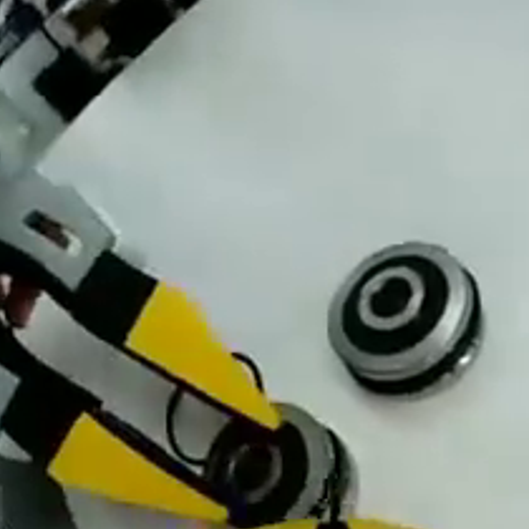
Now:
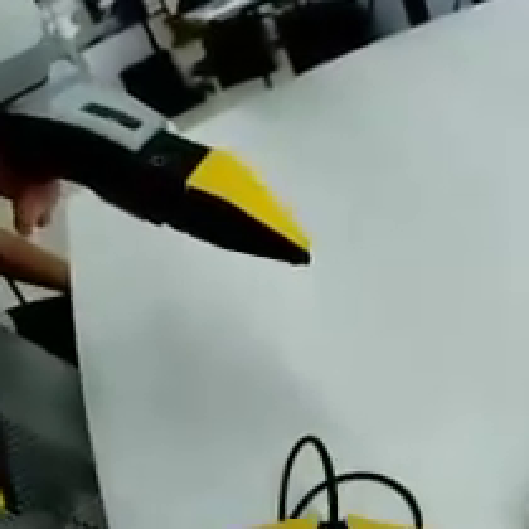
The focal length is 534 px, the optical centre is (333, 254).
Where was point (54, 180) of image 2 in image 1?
moved
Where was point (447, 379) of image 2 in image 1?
[276, 250]
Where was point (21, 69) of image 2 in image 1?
moved
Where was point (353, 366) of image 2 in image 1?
[206, 264]
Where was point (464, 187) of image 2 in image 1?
[294, 83]
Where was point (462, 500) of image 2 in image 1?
[291, 348]
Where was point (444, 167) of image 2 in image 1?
[279, 71]
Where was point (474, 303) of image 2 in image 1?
[298, 179]
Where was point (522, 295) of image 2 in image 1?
[338, 160]
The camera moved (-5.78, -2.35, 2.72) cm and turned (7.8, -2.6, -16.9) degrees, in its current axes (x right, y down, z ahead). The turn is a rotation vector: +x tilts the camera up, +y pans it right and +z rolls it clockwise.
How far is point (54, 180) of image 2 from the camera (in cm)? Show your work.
In image 1: it moved, so can't triangulate
Estimated depth ≈ 19.8 cm
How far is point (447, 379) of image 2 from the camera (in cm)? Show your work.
In image 1: (276, 250)
Lens distortion: small
Without the rotation = (276, 250) rotated by (-7.8, 2.6, 16.9) degrees = (293, 309)
Parallax in x = 293 - 447 = -154 px
Pixels from centre = 293 - 333 = -40 px
Depth = (focal length · move right - pixels from centre · move ahead) / parallax = (534 · (-5.78) - (-40) · 2.72) / (-154) = (-3086.52 - (-108.8)) / (-154) = -2977.72 / (-154) = 19.3 cm
